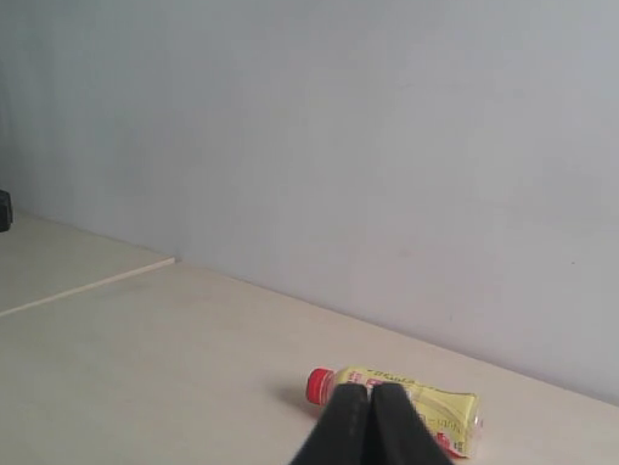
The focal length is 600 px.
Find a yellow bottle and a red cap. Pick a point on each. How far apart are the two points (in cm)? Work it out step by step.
Yellow bottle: at (449, 414), depth ≈ 61.9 cm
Red cap: at (316, 377), depth ≈ 70.3 cm
Difference in the image plane ≈ 14.5 cm
Depth difference = 70.3 - 61.9 = 8.4 cm
Total distance = √(difference in the image plane² + depth difference²) = √(14.5² + 8.4²) = 16.8 cm
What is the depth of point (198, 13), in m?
0.958
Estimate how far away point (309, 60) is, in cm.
87.6
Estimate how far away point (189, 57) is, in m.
0.998
